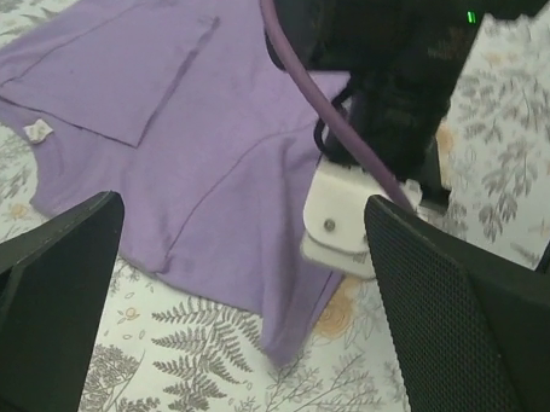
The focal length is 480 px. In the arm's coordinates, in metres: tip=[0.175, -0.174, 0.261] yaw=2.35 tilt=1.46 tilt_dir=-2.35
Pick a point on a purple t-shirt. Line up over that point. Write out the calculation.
Purple t-shirt: at (166, 104)
Where the gripper would land: (284, 350)
Offset right in the image ≈ -0.115 m
Offset up in the image ≈ 0.245 m
Image right, in the arm's axes = (cos(yaw), sin(yaw)) = (cos(2.35), sin(2.35)) = (-0.703, 0.711)
Image up, in the arm's axes = (-sin(yaw), cos(yaw)) = (-0.711, -0.703)
Move = offset right × image right + offset up × image up = -0.115 × (-0.703, 0.711) + 0.245 × (-0.711, -0.703) = (-0.093, -0.254) m
New position = tip + move = (0.175, -0.174) + (-0.093, -0.254) = (0.082, -0.428) m
Distance to move = √((-0.093)² + (-0.254)²) = 0.270 m
Lined up before the move (within 0.02 m)? 0.270 ≥ 0.02, so no
